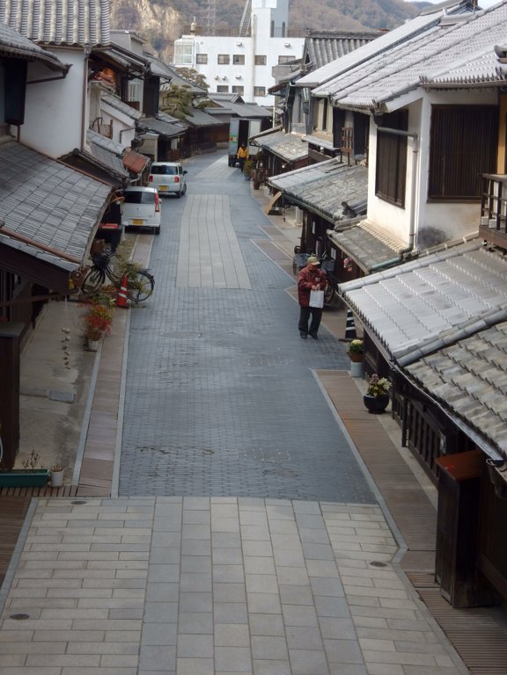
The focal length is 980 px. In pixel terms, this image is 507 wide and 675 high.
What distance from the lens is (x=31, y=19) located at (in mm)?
24156

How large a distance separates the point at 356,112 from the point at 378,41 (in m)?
8.12

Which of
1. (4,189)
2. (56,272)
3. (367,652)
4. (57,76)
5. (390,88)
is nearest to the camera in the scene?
(367,652)

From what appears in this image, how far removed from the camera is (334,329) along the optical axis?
1030 inches

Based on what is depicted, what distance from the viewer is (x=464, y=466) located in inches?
432

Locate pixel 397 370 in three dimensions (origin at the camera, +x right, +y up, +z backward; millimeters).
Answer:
(1774, -407, -12039)

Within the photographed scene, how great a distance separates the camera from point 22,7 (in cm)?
2444

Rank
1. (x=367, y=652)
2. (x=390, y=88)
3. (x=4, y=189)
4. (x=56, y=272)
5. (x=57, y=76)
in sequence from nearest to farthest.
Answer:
1. (x=367, y=652)
2. (x=56, y=272)
3. (x=4, y=189)
4. (x=390, y=88)
5. (x=57, y=76)

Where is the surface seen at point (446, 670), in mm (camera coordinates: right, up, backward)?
(1902, -3280, -9617)

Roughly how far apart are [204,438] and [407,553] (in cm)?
540

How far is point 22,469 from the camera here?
1432cm

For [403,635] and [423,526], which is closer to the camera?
[403,635]

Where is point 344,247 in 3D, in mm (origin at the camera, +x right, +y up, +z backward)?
(1938, 1919, -20781)

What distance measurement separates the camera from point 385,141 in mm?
20500

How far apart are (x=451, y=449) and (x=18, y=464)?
637cm

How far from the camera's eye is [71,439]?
1623cm

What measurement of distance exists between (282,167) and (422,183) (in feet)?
121

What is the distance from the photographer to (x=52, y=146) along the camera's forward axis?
2348 cm

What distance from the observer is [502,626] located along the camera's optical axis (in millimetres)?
10602

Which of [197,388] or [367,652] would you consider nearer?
[367,652]

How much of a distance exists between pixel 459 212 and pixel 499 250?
2601 mm

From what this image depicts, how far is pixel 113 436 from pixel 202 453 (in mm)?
1743

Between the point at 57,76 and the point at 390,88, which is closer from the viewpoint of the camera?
the point at 390,88
